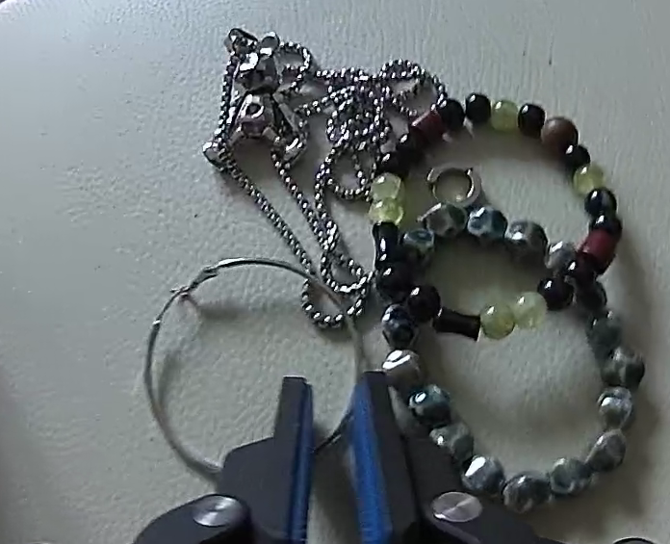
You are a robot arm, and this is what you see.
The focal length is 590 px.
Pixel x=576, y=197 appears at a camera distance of 14 cm.
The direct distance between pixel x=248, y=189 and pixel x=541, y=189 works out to 7 cm.
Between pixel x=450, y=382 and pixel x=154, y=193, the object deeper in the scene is pixel x=154, y=193.
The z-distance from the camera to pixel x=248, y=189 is 15 cm.
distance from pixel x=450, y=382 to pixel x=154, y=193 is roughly 9 cm
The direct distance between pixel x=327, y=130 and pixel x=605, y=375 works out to 9 cm.
